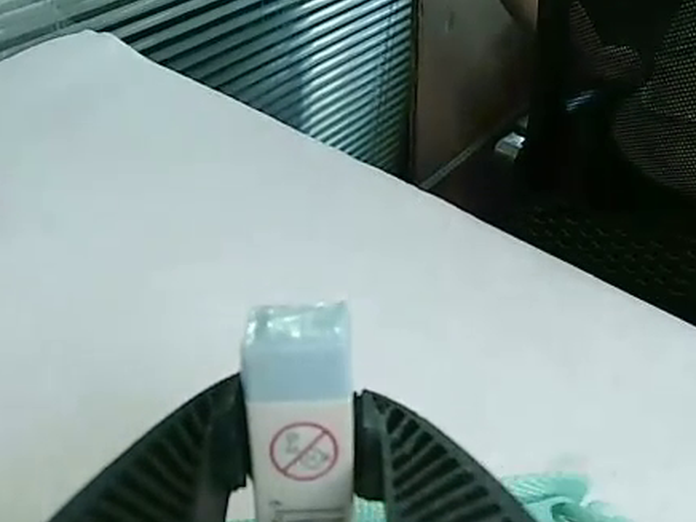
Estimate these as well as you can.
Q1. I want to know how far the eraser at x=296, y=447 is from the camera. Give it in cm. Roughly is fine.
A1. Its depth is about 13 cm.

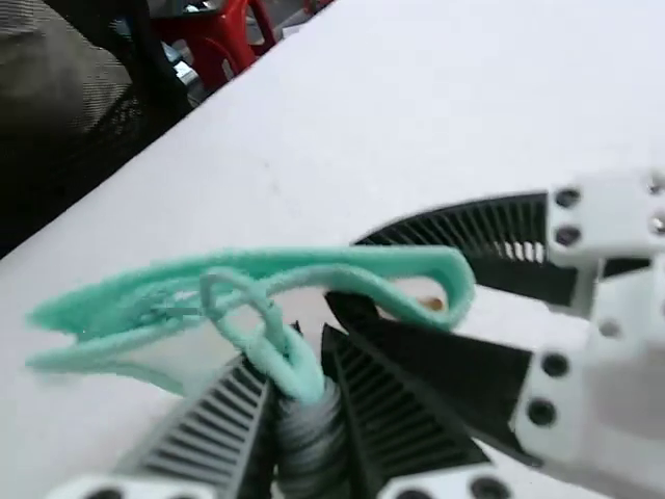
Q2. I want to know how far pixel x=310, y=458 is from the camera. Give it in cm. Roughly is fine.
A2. Its depth is about 10 cm.

